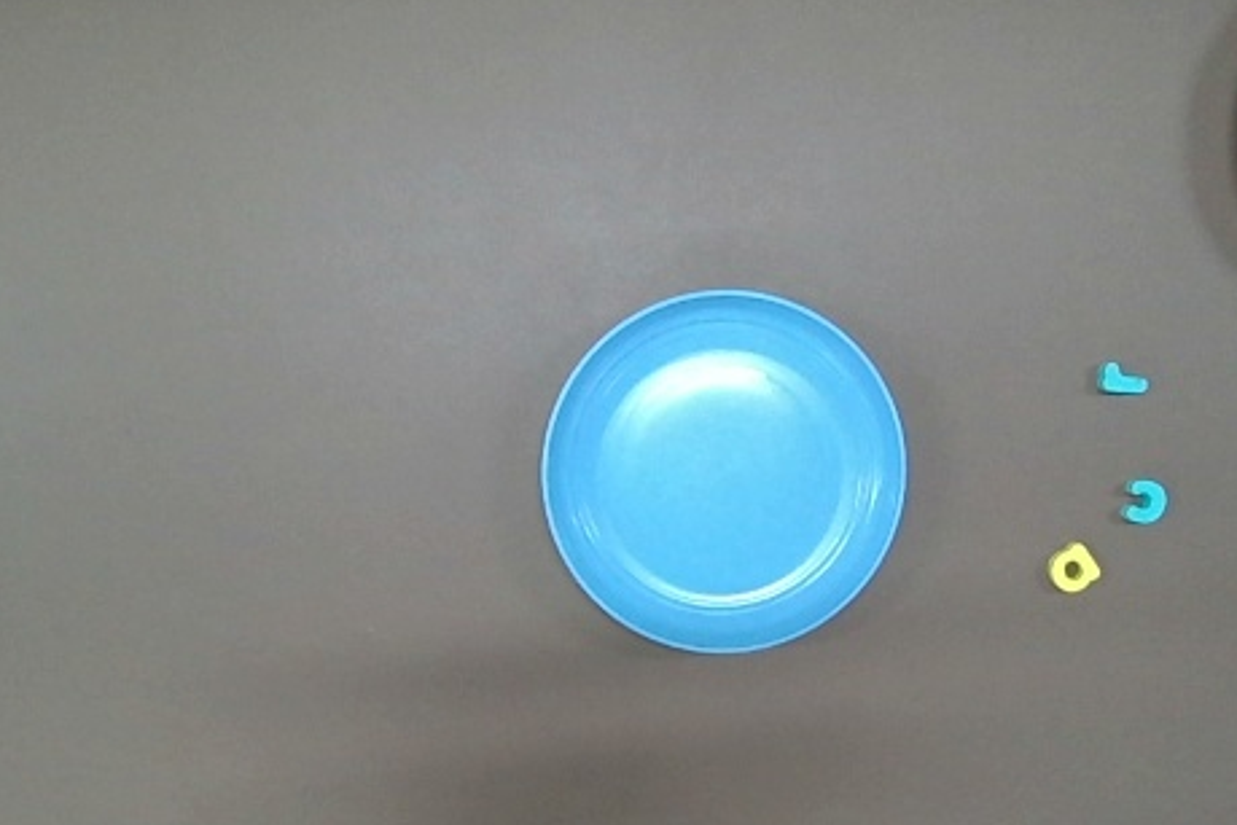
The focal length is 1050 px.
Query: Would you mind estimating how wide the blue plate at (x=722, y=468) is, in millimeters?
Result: 197 mm or so.
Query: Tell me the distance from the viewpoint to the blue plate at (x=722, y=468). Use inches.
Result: It's 23.0 in away.
